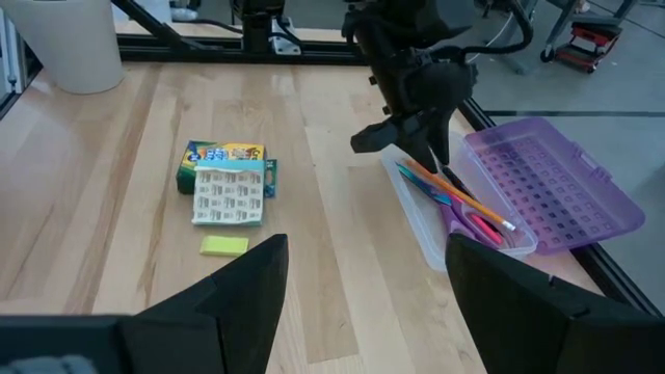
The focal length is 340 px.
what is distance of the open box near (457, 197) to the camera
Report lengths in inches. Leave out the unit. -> 17.4
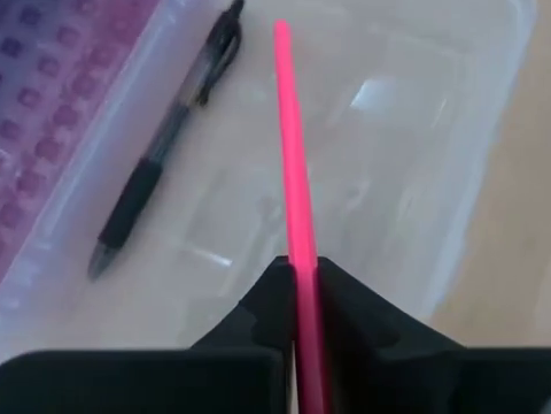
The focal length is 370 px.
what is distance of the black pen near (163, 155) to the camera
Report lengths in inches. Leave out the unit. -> 6.3
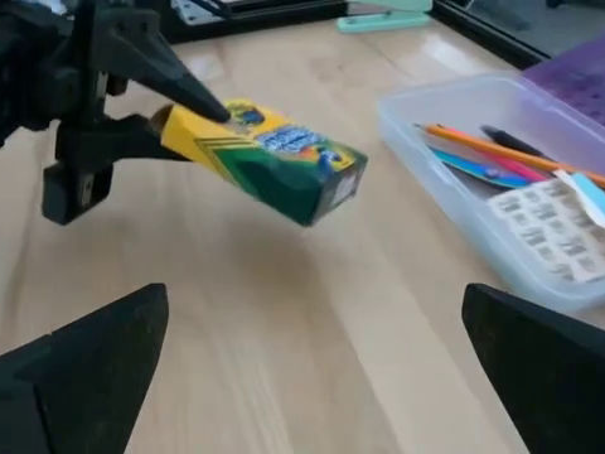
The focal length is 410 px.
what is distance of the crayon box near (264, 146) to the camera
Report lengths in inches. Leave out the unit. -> 8.3
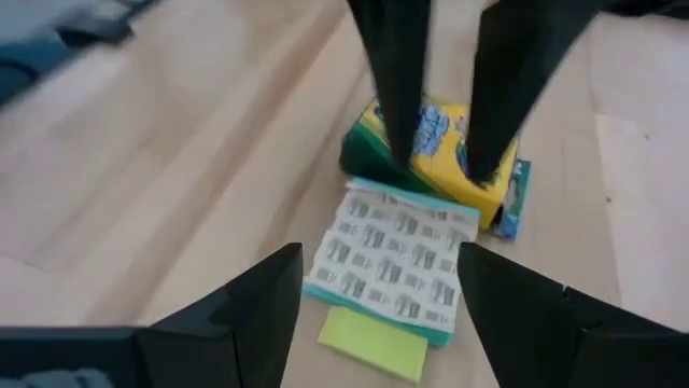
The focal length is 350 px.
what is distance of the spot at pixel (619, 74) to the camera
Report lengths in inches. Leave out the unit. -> 12.2
